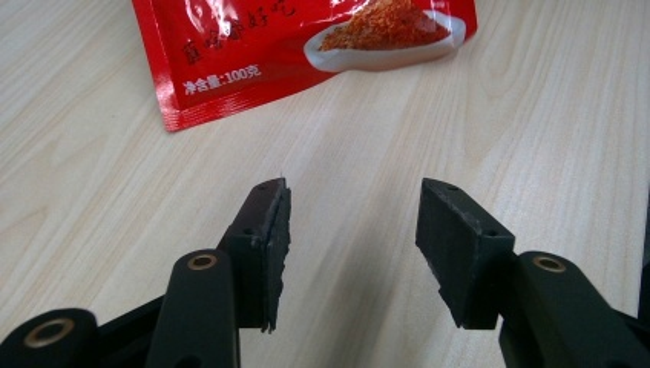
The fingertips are 2.8 centimetres off the work surface.
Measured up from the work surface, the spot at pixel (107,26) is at 0.0 centimetres.
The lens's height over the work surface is 13.6 centimetres.
